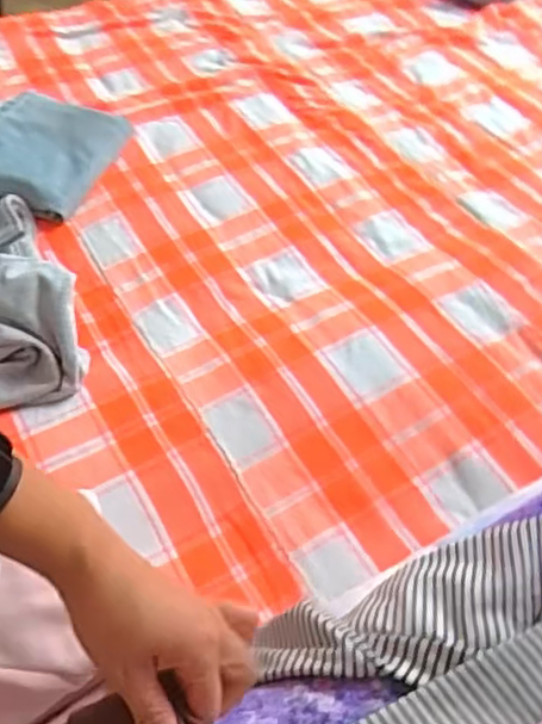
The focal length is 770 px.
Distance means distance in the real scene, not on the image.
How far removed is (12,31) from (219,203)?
565mm

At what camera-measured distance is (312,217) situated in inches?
42.40

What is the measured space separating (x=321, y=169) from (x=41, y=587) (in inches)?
28.99

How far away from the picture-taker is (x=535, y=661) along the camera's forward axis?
43.6 centimetres

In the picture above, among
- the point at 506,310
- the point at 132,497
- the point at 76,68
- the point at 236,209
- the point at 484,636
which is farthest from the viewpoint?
the point at 76,68

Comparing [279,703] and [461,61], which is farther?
[461,61]

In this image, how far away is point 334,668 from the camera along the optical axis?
1.508 ft

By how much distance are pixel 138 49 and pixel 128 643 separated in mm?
1169

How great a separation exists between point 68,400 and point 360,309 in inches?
14.35

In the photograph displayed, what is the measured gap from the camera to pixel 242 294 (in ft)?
3.161

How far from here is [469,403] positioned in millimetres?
837

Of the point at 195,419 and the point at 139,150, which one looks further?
the point at 139,150

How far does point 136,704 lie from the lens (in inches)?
15.21

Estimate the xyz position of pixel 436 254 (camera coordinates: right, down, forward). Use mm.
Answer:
(217, -141, 1006)

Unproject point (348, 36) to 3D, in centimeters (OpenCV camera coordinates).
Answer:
(13.9, -58.3, 137.5)

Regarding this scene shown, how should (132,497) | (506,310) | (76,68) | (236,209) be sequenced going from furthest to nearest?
1. (76,68)
2. (236,209)
3. (506,310)
4. (132,497)

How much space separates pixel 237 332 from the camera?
3.001 feet

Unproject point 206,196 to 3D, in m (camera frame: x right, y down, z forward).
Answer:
(-0.093, -0.238, 1.101)

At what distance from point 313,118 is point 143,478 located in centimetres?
68.9

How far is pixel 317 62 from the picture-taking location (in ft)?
4.286

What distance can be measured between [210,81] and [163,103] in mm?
88

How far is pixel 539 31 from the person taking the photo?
1374 mm

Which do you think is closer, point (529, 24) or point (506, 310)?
point (506, 310)
